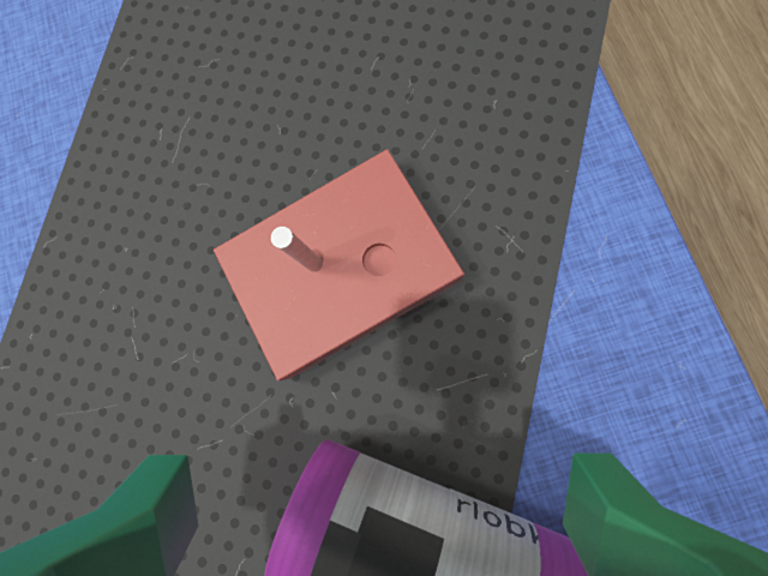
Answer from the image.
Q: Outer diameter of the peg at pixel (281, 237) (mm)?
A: 7
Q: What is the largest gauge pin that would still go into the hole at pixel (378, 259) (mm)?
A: 15
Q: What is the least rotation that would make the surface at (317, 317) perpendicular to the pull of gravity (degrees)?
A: 0
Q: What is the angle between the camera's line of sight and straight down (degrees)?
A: 11
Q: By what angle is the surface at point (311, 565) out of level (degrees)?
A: 11
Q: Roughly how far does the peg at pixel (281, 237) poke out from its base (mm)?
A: 43
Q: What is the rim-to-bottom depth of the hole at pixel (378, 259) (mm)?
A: 4
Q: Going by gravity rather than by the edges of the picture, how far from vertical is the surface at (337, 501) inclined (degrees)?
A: 55
